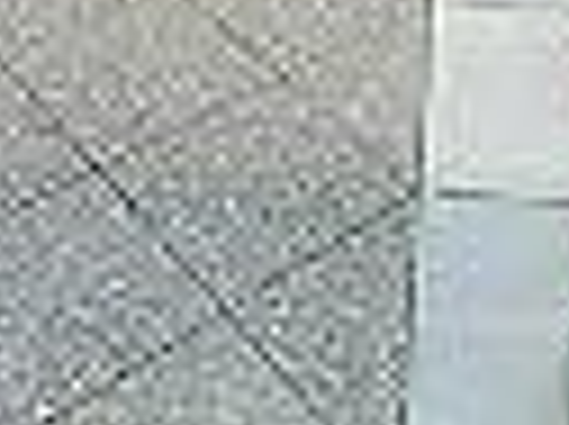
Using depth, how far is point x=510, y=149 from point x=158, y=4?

87 centimeters

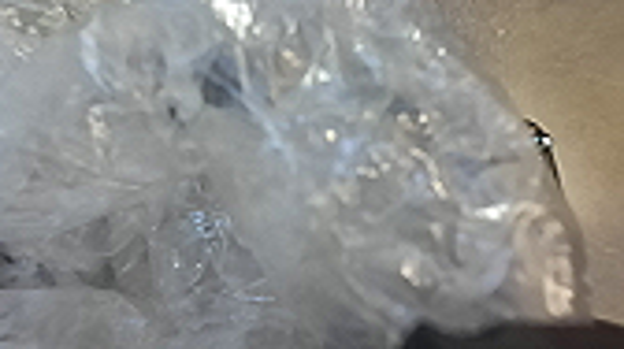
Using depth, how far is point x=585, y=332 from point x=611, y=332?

1 centimeter

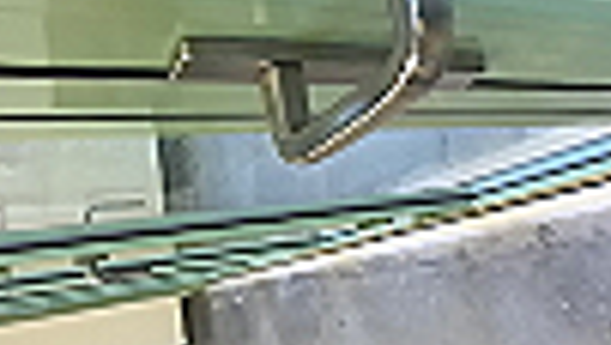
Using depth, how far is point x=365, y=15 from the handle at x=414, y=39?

11 centimeters

